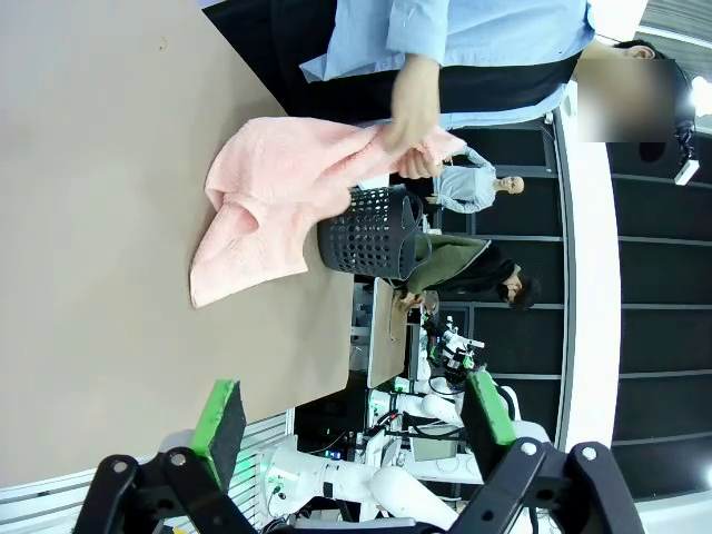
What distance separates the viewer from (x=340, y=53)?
0.596 m

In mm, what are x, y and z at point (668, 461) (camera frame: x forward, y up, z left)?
(3427, -2276, -3803)

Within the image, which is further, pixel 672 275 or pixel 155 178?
pixel 672 275

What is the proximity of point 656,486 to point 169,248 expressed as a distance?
5.561 metres

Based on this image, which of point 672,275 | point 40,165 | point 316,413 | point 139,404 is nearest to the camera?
point 40,165

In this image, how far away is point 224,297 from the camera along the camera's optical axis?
579mm

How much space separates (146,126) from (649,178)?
18.292 feet

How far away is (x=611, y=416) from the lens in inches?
152.20

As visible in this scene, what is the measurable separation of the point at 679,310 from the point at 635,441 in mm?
1650

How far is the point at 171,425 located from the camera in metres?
0.456

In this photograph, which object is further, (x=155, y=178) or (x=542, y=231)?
(x=542, y=231)

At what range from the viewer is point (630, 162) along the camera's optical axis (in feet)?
13.856

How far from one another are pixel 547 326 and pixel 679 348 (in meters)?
1.783

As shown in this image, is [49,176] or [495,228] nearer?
[49,176]

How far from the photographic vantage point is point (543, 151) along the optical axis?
4.969 metres

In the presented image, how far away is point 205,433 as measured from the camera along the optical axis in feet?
0.369

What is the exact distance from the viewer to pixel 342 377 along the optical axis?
1.157m

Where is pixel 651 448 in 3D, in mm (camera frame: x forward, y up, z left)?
(3552, -2096, -3547)

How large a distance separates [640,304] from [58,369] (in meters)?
5.187

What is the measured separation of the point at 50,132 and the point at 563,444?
5.190 m

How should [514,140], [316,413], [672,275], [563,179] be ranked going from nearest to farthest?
[316,413] → [672,275] → [563,179] → [514,140]

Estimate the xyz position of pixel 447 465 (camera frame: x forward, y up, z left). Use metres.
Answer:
(3.890, -2.045, -0.992)

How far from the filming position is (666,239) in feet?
12.910
